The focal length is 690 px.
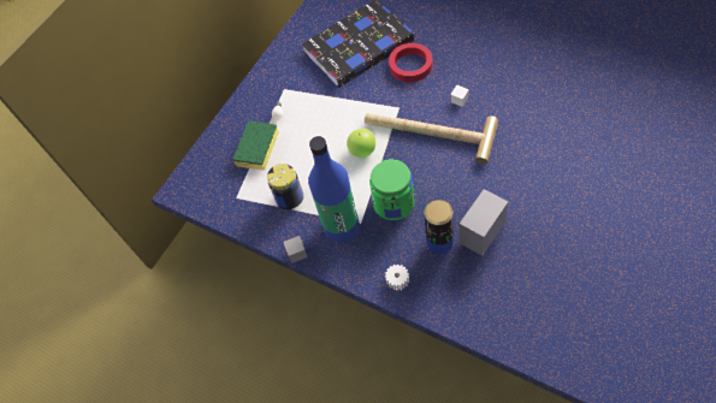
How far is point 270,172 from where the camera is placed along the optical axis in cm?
141.9

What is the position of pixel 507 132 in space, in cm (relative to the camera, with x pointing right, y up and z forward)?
(32.6, 15.0, 151.4)

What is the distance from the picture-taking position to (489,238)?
1.348 metres

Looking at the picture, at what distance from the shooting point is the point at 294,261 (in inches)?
55.60

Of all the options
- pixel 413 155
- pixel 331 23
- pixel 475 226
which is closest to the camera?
pixel 475 226

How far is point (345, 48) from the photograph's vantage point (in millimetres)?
1661

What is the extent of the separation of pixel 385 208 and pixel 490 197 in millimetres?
208

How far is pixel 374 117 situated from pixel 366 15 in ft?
1.049

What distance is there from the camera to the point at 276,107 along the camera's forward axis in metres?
1.598

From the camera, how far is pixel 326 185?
1.252 m

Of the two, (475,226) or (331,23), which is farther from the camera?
(331,23)

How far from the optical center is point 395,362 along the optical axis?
190.5 cm

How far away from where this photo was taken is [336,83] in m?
1.637

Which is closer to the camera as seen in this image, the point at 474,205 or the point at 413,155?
the point at 474,205

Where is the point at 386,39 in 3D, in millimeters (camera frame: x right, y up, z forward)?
(70, 392, 1661)

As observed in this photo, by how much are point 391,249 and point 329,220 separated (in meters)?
0.148

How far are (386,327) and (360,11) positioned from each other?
2.845 feet
